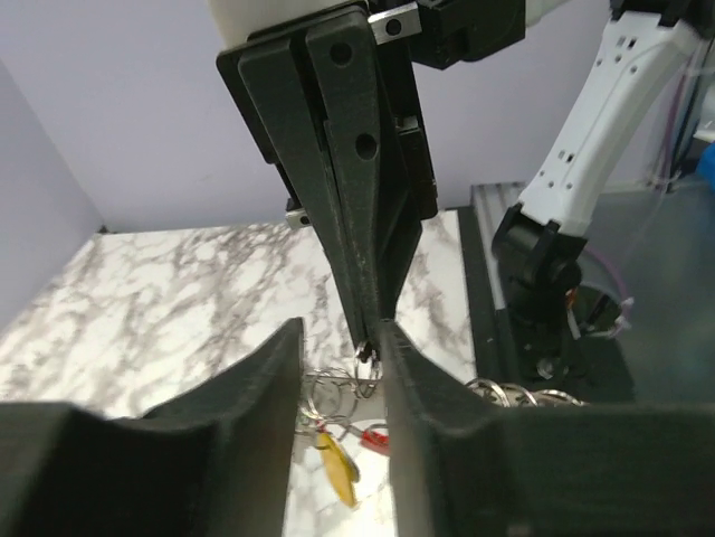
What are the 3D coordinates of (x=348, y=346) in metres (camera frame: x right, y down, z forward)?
(-0.016, 0.092, 0.559)

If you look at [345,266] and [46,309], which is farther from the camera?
[46,309]

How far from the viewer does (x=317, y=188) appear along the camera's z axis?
6.68 inches

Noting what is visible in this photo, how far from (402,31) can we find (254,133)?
0.072m

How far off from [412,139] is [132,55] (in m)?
0.677

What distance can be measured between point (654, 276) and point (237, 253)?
2.041 feet

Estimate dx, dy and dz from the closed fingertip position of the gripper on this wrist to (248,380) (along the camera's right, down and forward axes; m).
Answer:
(-0.017, 0.004, -0.057)

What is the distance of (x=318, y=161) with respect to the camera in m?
0.168

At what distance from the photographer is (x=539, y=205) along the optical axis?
17.48 inches

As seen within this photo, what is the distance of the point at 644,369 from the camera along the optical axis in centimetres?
47.1

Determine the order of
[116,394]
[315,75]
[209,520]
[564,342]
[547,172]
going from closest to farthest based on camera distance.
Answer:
[209,520] < [315,75] < [547,172] < [564,342] < [116,394]

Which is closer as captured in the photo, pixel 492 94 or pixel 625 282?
pixel 625 282

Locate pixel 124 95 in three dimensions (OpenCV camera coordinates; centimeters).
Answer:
(-39.2, -29.5, 71.9)

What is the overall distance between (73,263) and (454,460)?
929mm

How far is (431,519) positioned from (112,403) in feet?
1.938

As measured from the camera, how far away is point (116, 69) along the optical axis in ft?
2.272

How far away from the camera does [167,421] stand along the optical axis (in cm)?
6.6

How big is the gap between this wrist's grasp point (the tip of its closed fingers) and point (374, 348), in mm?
24

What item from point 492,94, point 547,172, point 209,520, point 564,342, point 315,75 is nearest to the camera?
point 209,520

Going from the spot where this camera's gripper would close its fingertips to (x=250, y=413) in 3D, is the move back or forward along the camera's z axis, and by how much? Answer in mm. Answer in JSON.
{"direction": "back", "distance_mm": 67}

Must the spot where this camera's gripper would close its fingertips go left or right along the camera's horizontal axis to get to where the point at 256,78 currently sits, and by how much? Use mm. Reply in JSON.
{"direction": "left", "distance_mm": 32}

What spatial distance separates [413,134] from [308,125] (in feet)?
0.163

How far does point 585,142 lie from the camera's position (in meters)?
0.405

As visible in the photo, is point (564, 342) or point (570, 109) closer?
point (564, 342)

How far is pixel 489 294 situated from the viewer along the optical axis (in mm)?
593

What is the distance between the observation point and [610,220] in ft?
2.176

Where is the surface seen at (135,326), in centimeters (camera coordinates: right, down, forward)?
(-33.4, 7.7, 64.5)
